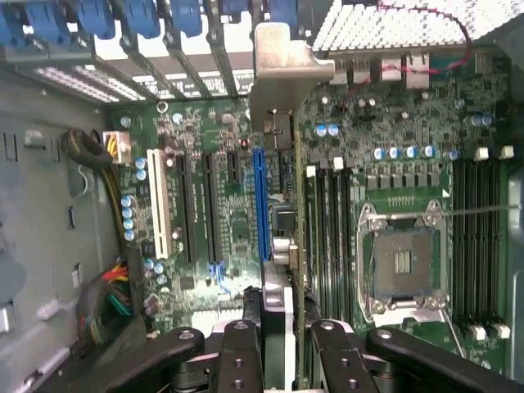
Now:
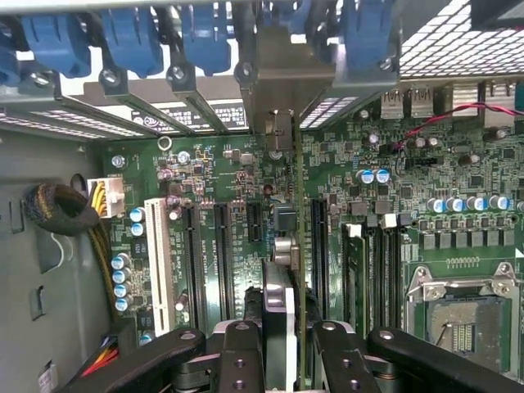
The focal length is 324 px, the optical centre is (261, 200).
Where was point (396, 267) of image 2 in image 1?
[346, 204]
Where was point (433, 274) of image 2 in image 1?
[377, 211]
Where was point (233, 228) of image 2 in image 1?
[217, 174]
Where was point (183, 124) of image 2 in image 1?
[177, 91]
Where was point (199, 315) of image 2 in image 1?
[190, 244]
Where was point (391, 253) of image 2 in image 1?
[343, 193]
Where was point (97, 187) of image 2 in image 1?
[110, 138]
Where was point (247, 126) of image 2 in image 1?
[227, 93]
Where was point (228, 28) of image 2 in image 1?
[200, 8]
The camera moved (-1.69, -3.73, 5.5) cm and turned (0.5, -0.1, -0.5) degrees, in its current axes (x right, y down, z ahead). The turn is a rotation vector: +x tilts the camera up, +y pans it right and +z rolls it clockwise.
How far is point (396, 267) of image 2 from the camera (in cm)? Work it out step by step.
Same point in image 1: (346, 204)
Lens distortion: small
Without the rotation = (346, 204) rotated by (-0.5, 0.1, 0.5) degrees = (347, 208)
Shift in y = 208 - 267 = -59 px
Pixels from centre = 208 - 200 = 8 px
Depth = (focal length · move down - pixels from centre · move ahead) / shift = (324 · (-3.73) - 8 · 5.5) / (-59) = (-1208.52 - 44) / (-59) = -1252.52 / (-59) = 21.2 cm
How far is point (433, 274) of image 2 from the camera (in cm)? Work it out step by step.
Same point in image 1: (377, 211)
Lens distortion: small
Without the rotation = (377, 211) rotated by (-0.5, 0.1, 0.5) degrees = (378, 215)
Shift in y = 215 - 274 = -59 px
Pixels from centre = 215 - 200 = 15 px
Depth = (focal length · move down - pixels from centre · move ahead) / shift = (324 · (-3.73) - 15 · 5.5) / (-59) = (-1208.52 - 82.5) / (-59) = -1291.02 / (-59) = 21.9 cm
